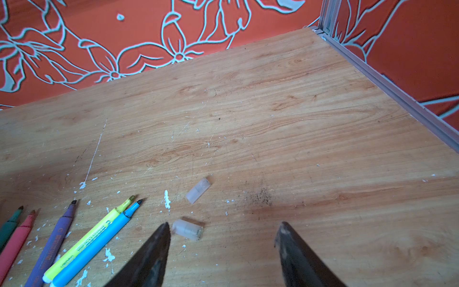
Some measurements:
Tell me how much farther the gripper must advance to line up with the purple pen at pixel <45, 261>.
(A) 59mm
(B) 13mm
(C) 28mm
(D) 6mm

(A) 59mm

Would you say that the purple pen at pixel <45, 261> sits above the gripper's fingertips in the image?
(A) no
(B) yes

(A) no

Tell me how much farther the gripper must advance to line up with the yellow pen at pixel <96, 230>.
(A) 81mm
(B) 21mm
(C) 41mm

(A) 81mm

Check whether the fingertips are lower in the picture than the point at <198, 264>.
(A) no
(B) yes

(A) no

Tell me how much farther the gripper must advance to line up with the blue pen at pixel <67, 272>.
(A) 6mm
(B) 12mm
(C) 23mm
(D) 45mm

(D) 45mm

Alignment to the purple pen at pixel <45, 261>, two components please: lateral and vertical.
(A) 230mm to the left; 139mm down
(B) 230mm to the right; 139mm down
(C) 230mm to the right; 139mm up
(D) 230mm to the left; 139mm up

(A) 230mm to the left; 139mm down

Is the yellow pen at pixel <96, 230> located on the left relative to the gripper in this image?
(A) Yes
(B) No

(A) Yes

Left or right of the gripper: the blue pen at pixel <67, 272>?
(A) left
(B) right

(A) left

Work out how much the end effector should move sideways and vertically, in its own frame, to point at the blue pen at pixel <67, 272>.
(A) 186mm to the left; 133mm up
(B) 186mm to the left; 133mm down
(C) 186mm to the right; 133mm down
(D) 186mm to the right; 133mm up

(B) 186mm to the left; 133mm down

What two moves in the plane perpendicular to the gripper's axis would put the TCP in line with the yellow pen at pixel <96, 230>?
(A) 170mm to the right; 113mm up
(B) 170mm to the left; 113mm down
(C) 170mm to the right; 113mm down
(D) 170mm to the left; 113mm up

(B) 170mm to the left; 113mm down

